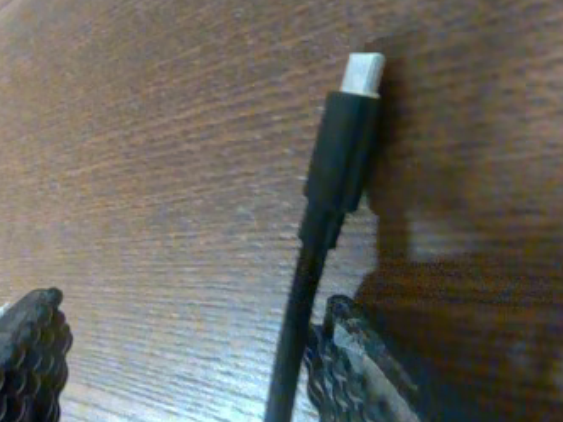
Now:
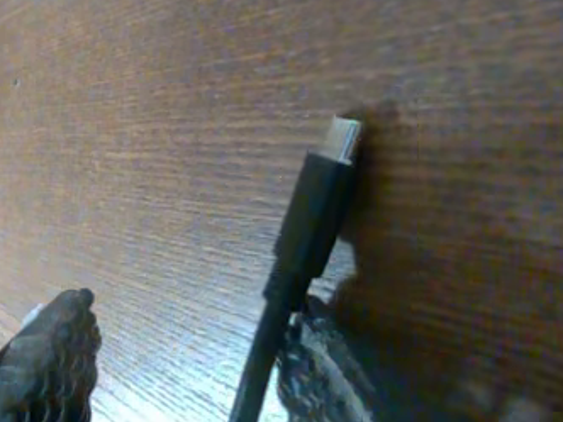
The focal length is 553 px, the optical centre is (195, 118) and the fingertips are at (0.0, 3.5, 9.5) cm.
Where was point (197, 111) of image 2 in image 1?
[147, 111]
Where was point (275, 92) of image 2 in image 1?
[214, 77]
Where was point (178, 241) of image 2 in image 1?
[145, 236]
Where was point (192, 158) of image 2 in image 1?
[147, 155]
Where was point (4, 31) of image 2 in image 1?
out of view
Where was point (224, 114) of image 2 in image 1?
[172, 108]
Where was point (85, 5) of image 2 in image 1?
[30, 41]
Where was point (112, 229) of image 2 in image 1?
[80, 243]
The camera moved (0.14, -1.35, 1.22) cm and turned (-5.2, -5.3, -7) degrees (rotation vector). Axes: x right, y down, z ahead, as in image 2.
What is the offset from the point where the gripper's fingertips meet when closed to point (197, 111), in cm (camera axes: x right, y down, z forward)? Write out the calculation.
Same point in image 1: (147, 111)
Lens distortion: small
With the camera's turn undone = (147, 111) rotated by (5.2, 5.3, 7) degrees = (202, 58)
Disparity in y = 58 - 111 = -53 px
Pixels from centre = 58 - 118 = -60 px
Depth = (focal length * move down - pixels from centre * move ahead) / disparity = (553 * (-1.35) - (-60) * 1.22) / (-53) = (-746.55 - (-73.2)) / (-53) = -673.35 / (-53) = 12.7 cm
Right of the camera = (x - centre x) * depth / focal length = (197 - 195) * 12.7 / 553 = 0.0 cm
Down from the camera = (y - centre y) * depth / focal length = (111 - 118) * 12.7 / 553 = -0.2 cm
Offset = (right, down, depth) - fingertips = (0.0, -0.2, 12.7) - (0.0, 3.5, 9.5) = (0.0, -3.7, 3.2) cm
Between the fingers? no
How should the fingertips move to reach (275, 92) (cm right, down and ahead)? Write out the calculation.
Same point in image 1: (214, 77)
Lens distortion: small
With the camera's turn undone = (214, 77) rotated by (5.2, 5.3, 7) degrees = (274, 31)
Disparity in y = 31 - 92 = -61 px
Pixels from centre = 31 - 118 = -87 px
Depth = (focal length * move down - pixels from centre * move ahead) / disparity = (553 * (-1.35) - (-87) * 1.22) / (-61) = (-746.55 - (-106.14)) / (-61) = -640.41 / (-61) = 10.5 cm
Right of the camera = (x - centre x) * depth / focal length = (275 - 195) * 10.5 / 553 = 1.5 cm
Down from the camera = (y - centre y) * depth / focal length = (92 - 118) * 10.5 / 553 = -0.5 cm
Offset = (right, down, depth) - fingertips = (1.5, -0.5, 10.5) - (0.0, 3.5, 9.5) = (1.5, -4.0, 1.0) cm
Between the fingers? no
